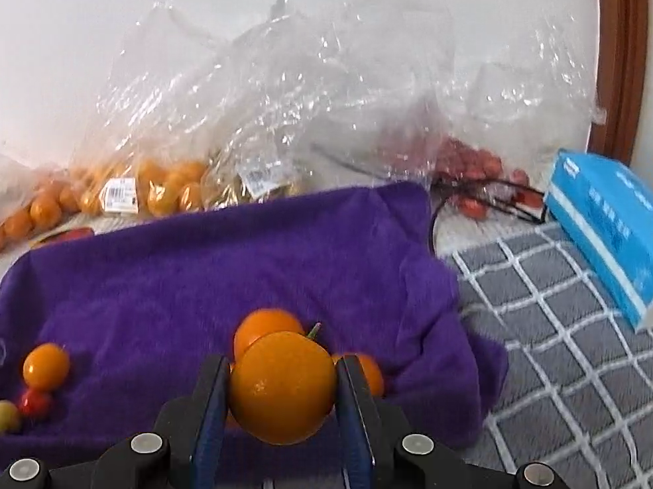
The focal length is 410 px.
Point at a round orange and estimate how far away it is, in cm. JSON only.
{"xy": [283, 389], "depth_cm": 10.3}
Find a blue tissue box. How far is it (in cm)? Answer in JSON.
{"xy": [626, 236], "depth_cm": 21.1}
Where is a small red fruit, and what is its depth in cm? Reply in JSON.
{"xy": [36, 402], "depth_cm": 21.9}
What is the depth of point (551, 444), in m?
0.17
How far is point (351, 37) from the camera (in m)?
0.23
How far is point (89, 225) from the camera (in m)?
0.44
